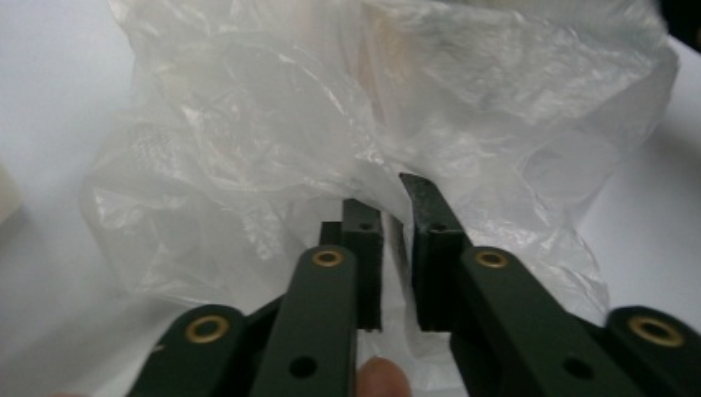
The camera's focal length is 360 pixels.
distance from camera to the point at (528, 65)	0.14 metres
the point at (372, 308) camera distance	0.08 metres
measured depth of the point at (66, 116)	0.12 metres
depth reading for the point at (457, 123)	0.14 metres
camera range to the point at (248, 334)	0.06 metres
